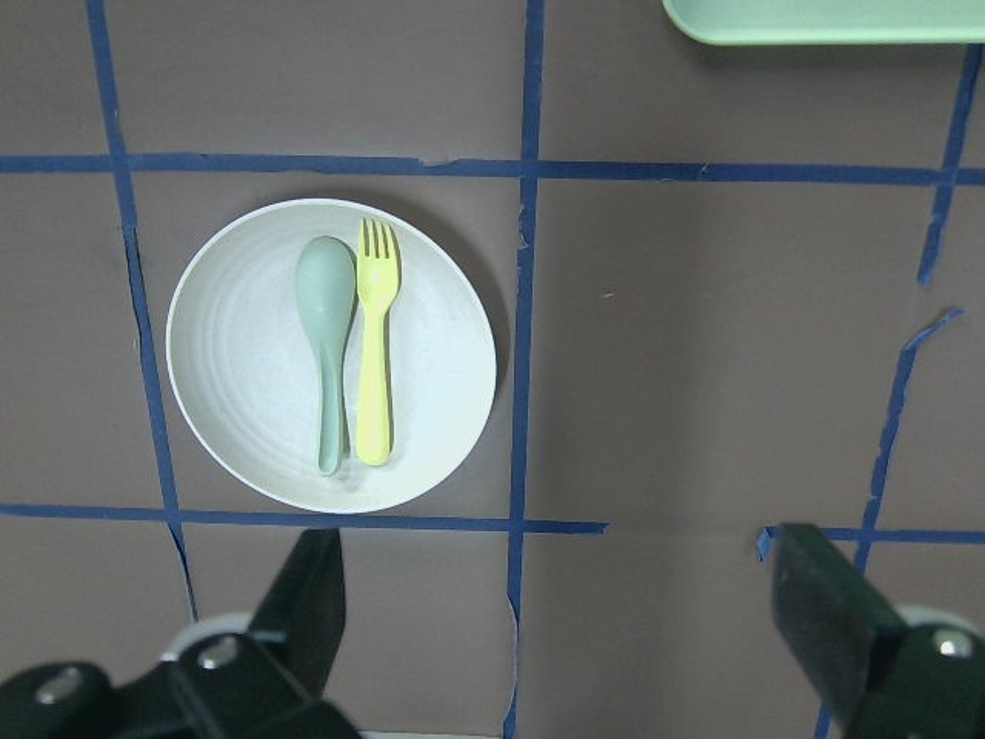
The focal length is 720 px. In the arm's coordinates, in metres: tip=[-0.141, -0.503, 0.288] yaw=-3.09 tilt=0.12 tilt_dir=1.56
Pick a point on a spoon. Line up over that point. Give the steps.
Spoon: pixel (327, 273)
Spot straight below the gripper: (537, 277)
Offset right in the image ≈ -0.123 m
Offset up in the image ≈ 0.008 m
Image right, in the arm's axes = (cos(yaw), sin(yaw)) = (cos(-3.09), sin(-3.09)) = (-0.999, -0.052)
Image up, in the arm's axes = (-sin(yaw), cos(yaw)) = (0.052, -0.999)
Move = offset right · image right + offset up · image up = -0.123 · (-0.999, -0.052) + 0.008 · (0.052, -0.999) = (0.123, -0.002) m
Target = tip + move = (-0.141, -0.503) + (0.123, -0.002) = (-0.018, -0.505) m
Length of the move = √(0.123² + (-0.002)²) = 0.123 m
Lined up already (within 0.02 m)? 0.123 ≥ 0.02, so no
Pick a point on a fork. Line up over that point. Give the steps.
Fork: pixel (377, 262)
Spot straight below the gripper: (537, 277)
Offset right in the image ≈ -0.093 m
Offset up in the image ≈ 0.013 m
Image right, in the arm's axes = (cos(yaw), sin(yaw)) = (cos(-3.09), sin(-3.09)) = (-0.999, -0.052)
Image up, in the arm's axes = (-sin(yaw), cos(yaw)) = (0.052, -0.999)
Move = offset right · image right + offset up · image up = -0.093 · (-0.999, -0.052) + 0.013 · (0.052, -0.999) = (0.094, -0.008) m
Target = tip + move = (-0.141, -0.503) + (0.094, -0.008) = (-0.047, -0.511) m
Length of the move = √(0.094² + (-0.008)²) = 0.094 m
Lined up already (within 0.02 m)? 0.094 ≥ 0.02, so no
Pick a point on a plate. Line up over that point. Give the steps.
Plate: pixel (240, 362)
Spot straight below the gripper: (537, 277)
Offset right in the image ≈ -0.186 m
Offset up in the image ≈ -0.050 m
Image right, in the arm's axes = (cos(yaw), sin(yaw)) = (cos(-3.09), sin(-3.09)) = (-0.999, -0.052)
Image up, in the arm's axes = (-sin(yaw), cos(yaw)) = (0.052, -0.999)
Move = offset right · image right + offset up · image up = -0.186 · (-0.999, -0.052) + (-0.050) · (0.052, -0.999) = (0.183, 0.060) m
Target = tip + move = (-0.141, -0.503) + (0.183, 0.060) = (0.042, -0.443) m
Length of the move = √(0.183² + 0.060²) = 0.193 m
Lined up already (within 0.02 m)? 0.193 ≥ 0.02, so no
